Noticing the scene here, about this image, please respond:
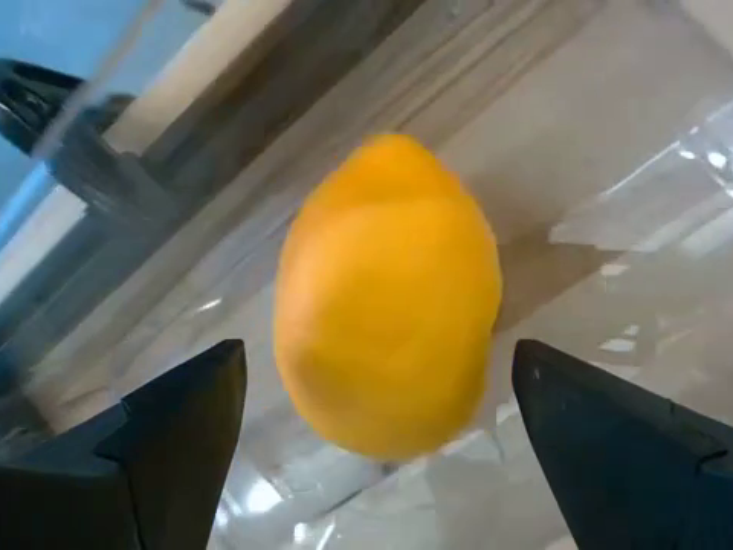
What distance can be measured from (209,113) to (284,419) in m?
0.104

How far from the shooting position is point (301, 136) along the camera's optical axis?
156 millimetres

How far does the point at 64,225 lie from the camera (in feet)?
0.502

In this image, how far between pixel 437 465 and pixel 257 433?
0.064m

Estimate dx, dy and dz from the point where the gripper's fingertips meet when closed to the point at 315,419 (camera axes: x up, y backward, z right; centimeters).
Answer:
(-1.3, -0.2, -1.6)

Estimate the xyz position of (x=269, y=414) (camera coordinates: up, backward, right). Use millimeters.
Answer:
(-49, -172, -34)

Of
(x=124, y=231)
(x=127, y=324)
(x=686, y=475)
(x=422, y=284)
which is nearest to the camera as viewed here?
(x=686, y=475)

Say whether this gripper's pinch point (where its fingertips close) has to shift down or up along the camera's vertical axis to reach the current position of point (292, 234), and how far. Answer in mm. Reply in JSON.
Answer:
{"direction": "up", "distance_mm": 29}

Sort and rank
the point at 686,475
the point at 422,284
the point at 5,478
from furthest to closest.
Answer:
1. the point at 422,284
2. the point at 686,475
3. the point at 5,478

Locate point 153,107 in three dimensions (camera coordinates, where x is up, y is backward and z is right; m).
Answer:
(0.050, -0.145, -0.064)

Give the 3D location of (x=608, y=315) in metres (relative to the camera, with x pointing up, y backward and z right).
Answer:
(-0.012, -0.146, 0.070)

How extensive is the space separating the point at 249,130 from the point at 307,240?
0.206 feet

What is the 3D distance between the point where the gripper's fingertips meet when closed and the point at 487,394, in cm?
6.0

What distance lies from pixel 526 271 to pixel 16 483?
135 millimetres

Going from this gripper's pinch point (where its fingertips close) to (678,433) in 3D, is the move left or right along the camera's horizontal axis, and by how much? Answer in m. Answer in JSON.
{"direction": "right", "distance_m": 0.037}

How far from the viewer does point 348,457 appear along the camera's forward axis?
0.168 metres

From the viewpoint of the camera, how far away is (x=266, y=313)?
0.168 meters

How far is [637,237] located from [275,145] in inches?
4.35

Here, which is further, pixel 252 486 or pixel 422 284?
pixel 252 486

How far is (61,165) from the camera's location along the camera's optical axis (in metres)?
0.142

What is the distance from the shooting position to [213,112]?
0.481 ft

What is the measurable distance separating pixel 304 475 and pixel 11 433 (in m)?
0.120

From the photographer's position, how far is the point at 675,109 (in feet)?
0.443

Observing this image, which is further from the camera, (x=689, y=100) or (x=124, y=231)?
(x=124, y=231)

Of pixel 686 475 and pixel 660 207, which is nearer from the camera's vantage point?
pixel 686 475

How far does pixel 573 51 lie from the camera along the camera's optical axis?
13.8cm

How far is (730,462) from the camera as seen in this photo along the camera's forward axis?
60mm
